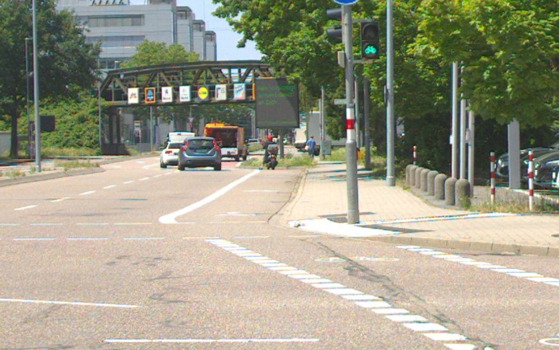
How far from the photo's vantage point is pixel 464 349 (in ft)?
47.2

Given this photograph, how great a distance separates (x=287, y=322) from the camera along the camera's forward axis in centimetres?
1641

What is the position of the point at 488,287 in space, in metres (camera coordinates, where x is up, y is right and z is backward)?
(-0.96, 1.81, -19.64)

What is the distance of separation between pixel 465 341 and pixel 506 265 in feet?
27.3

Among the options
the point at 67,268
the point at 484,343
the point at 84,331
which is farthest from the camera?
the point at 67,268

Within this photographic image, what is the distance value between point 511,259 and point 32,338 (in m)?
9.59

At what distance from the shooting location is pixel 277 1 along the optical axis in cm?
6717

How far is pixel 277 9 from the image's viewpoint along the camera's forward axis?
67.2 meters

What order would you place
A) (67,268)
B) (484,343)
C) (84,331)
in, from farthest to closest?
(67,268)
(84,331)
(484,343)

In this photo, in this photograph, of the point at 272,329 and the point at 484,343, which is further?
the point at 272,329

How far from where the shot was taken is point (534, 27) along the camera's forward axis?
32.0 metres

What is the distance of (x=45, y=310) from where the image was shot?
17.6m

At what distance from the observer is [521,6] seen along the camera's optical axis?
32.2 meters

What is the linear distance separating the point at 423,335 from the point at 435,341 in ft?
1.03

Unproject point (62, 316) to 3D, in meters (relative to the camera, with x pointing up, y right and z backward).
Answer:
(-1.04, -1.61, -16.98)

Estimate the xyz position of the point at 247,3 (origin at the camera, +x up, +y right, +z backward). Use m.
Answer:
(5.90, -1.10, -78.76)

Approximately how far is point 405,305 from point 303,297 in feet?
4.11

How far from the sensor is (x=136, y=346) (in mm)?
14933

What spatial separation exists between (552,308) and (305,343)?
3.05m

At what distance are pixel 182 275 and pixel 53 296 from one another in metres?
2.89

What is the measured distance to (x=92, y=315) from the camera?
55.7 ft
